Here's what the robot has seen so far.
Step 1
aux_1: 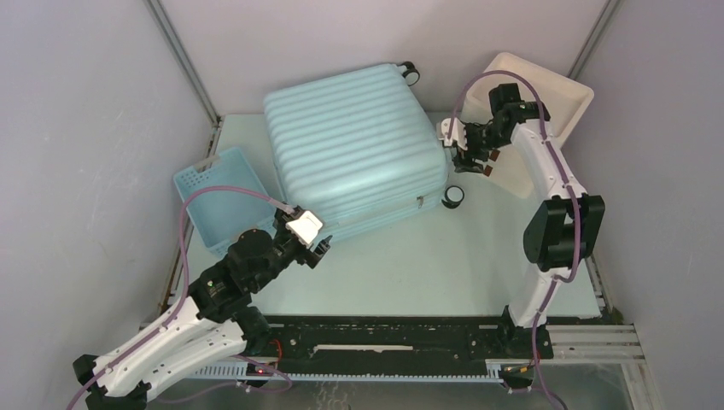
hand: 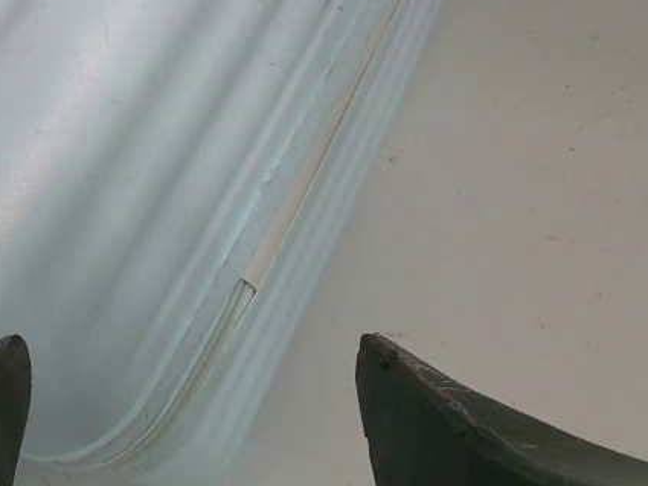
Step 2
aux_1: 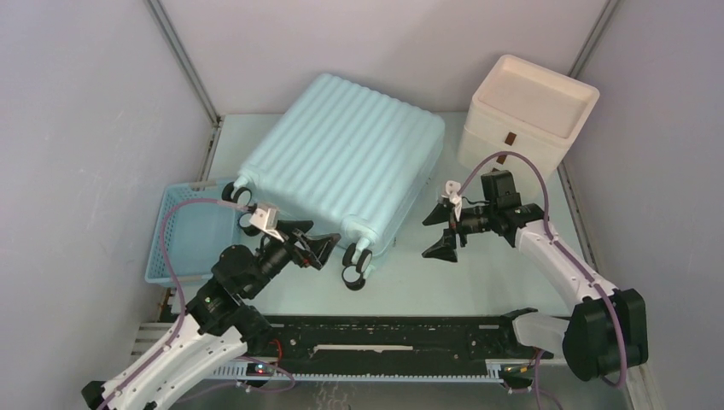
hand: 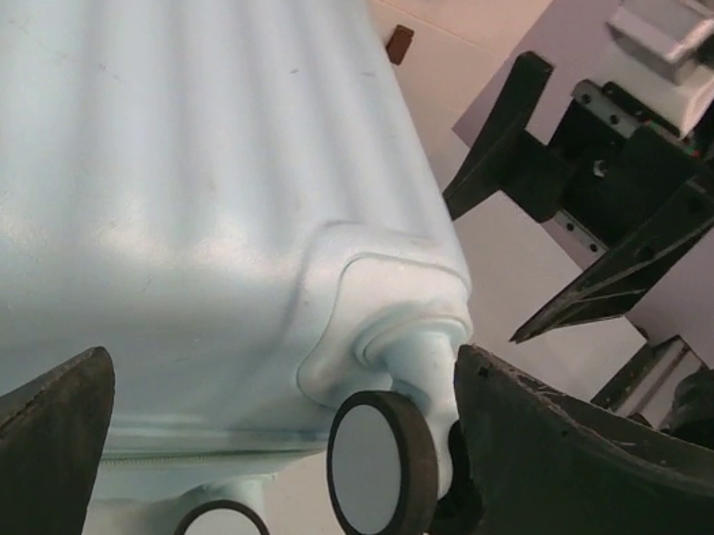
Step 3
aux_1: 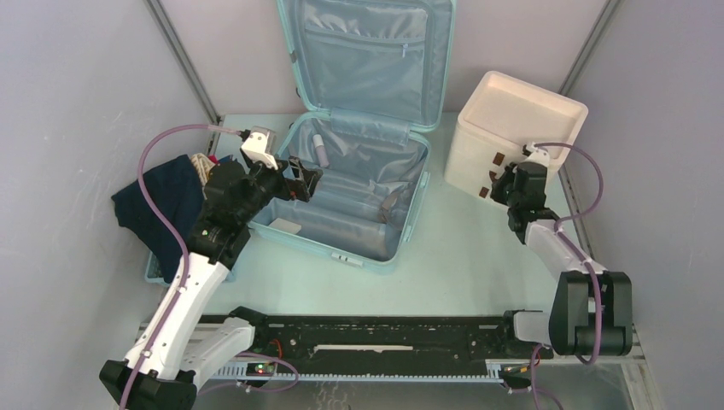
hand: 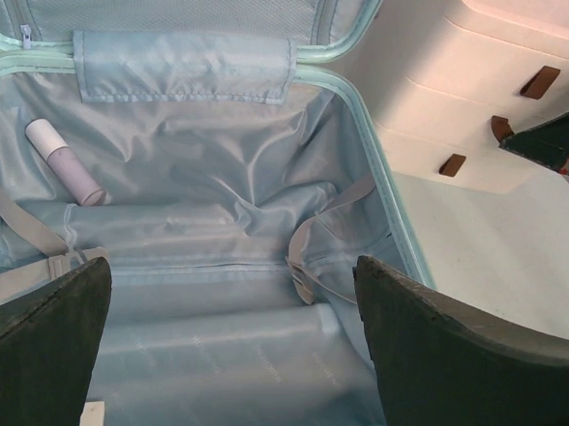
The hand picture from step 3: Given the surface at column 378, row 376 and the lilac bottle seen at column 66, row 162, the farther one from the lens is the lilac bottle seen at column 66, row 162.
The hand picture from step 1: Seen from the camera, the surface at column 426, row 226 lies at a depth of 41 centimetres.
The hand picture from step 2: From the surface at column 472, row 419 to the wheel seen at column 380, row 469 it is 7 centimetres.
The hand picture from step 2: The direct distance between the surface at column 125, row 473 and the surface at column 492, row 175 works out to 28 centimetres.
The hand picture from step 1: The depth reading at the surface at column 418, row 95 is 45 centimetres.
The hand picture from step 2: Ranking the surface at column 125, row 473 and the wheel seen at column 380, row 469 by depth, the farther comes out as the surface at column 125, row 473.
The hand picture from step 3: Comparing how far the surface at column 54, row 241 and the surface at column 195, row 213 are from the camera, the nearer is the surface at column 54, row 241.
